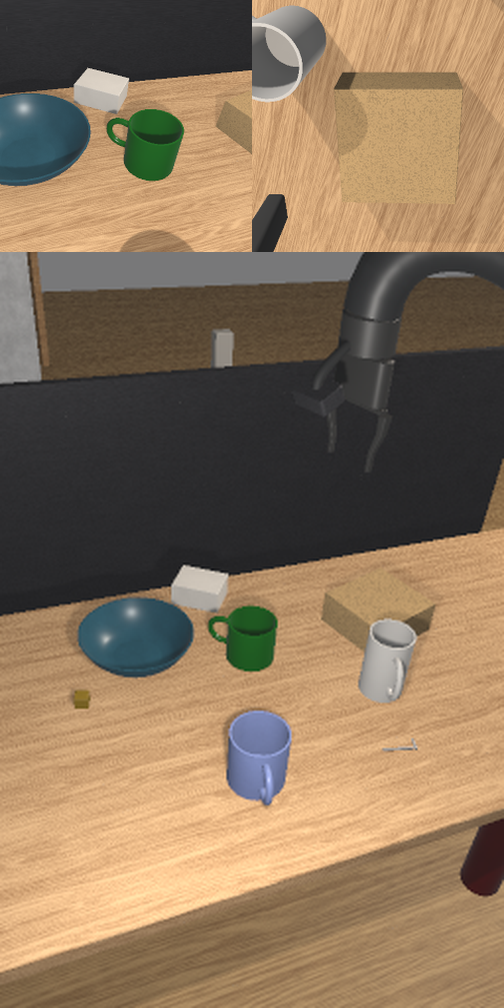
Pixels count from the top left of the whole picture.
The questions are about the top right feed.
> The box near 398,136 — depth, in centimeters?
Around 44 centimeters.
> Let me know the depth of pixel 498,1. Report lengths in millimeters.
Around 429 millimeters.
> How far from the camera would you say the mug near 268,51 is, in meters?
Around 0.46 meters.
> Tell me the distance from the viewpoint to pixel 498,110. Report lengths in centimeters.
Around 48 centimeters.
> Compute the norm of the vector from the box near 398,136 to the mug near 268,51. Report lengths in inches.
Around 7 inches.
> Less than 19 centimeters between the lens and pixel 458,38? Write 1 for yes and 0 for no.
0
